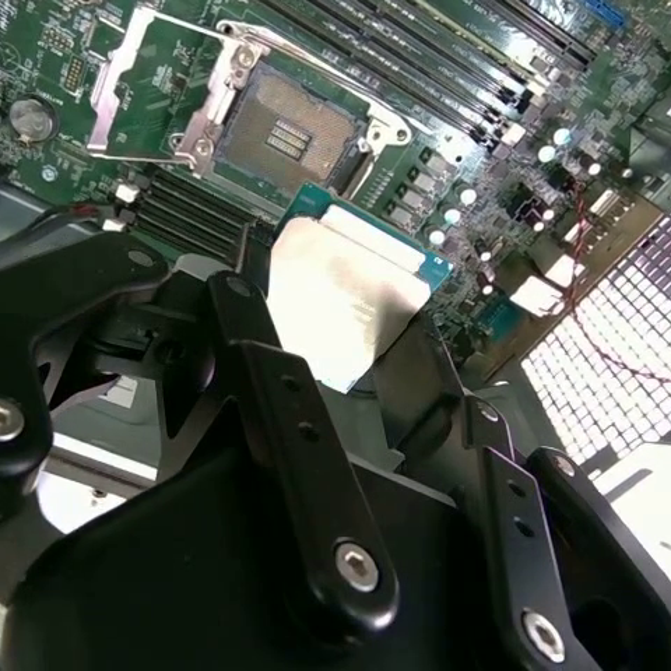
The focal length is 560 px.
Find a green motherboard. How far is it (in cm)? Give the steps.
Position in the image: (460, 119)
Edges: (3, 180), (622, 180)
Size in pixels = 622 - 3 = 619 px
Actual size ≈ 31.4 cm
Depth = focal length * actual size / size in pixels = 560 * 31.4 / 619 = 28.4 cm
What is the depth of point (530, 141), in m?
0.267
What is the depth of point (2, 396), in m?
0.066
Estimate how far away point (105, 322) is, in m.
0.101
